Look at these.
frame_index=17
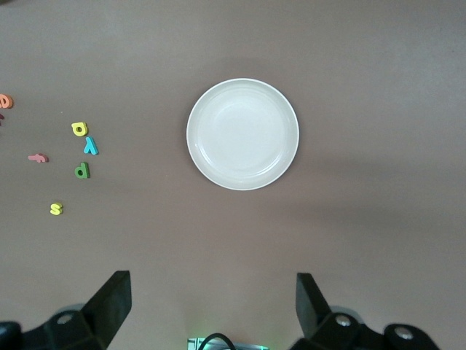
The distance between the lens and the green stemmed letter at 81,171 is 553 millimetres.
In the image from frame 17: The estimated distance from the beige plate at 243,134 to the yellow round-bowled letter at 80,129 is 313 millimetres.
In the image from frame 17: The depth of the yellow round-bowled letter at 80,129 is 537 millimetres.
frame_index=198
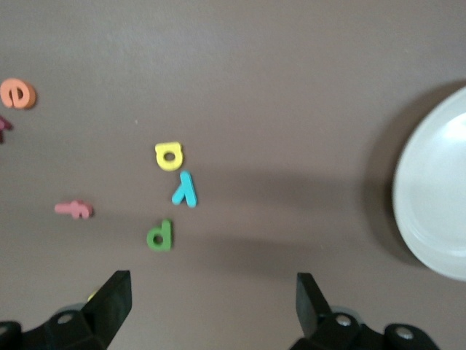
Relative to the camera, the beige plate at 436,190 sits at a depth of 282 millimetres.
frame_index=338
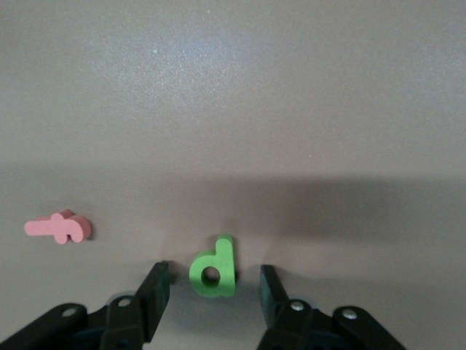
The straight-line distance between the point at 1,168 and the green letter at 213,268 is 133 millimetres.
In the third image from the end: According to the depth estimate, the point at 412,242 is 571 millimetres from the camera.
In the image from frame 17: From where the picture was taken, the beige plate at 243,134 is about 518 millimetres away.
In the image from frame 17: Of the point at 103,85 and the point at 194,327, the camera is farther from the point at 194,327.
